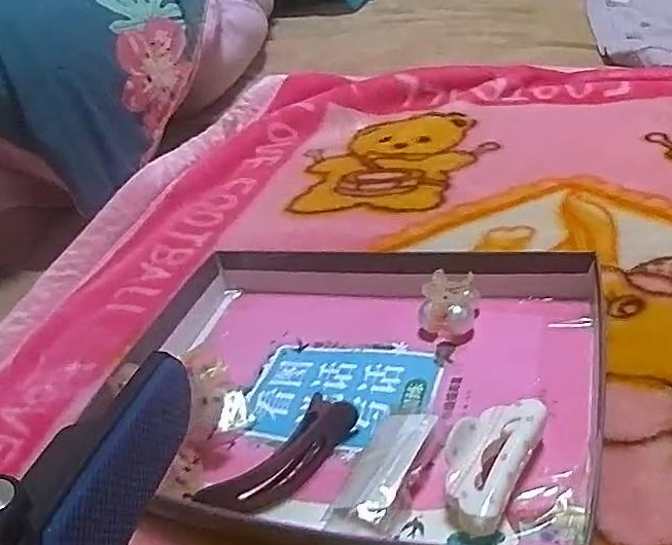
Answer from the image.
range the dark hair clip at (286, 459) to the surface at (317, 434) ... 0.023 m
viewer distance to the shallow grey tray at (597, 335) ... 0.364 m
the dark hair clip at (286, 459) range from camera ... 0.339 m
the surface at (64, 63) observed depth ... 0.600 m
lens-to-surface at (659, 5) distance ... 0.905 m
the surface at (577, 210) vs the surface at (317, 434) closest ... the surface at (317, 434)
